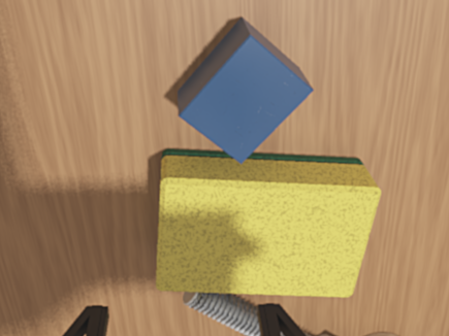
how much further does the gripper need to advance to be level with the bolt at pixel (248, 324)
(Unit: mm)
75 mm
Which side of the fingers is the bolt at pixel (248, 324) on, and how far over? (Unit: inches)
1.3 in to the right
